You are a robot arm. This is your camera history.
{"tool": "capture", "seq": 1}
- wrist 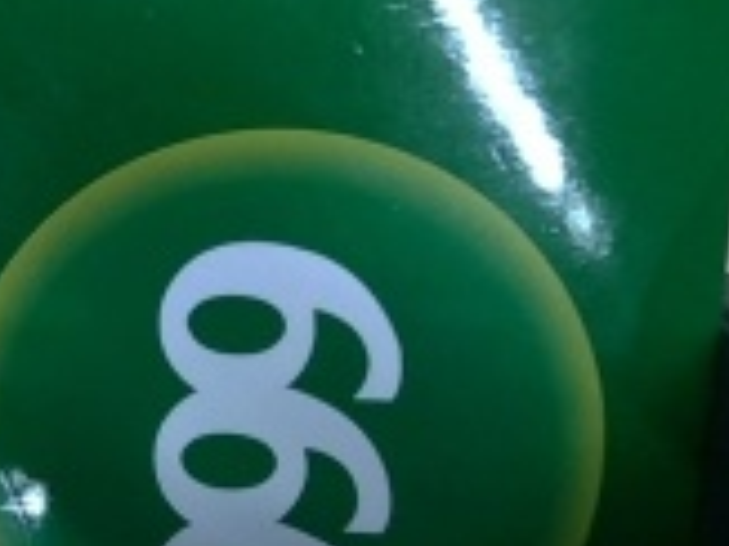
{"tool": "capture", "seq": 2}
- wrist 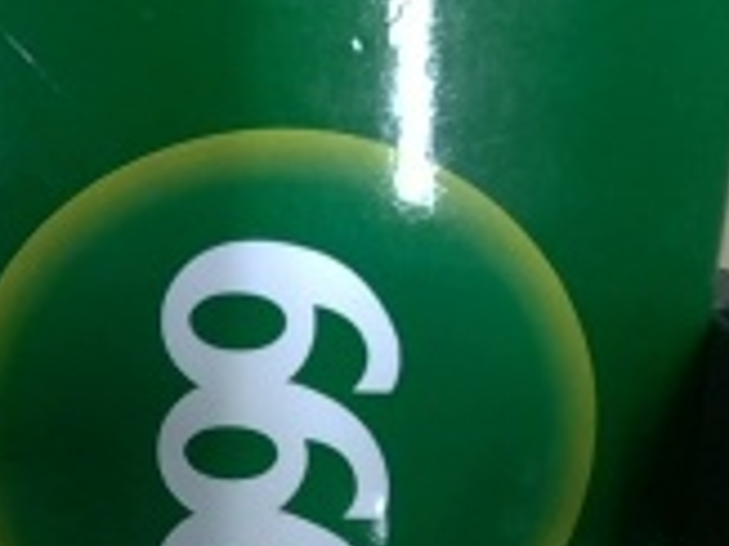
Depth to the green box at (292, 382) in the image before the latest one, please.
Approx. 3.3 inches.

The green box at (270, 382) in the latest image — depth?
Approx. 3.3 inches.

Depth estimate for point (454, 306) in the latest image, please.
Approx. 3.3 inches.

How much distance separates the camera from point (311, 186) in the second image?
Approx. 3.2 inches.

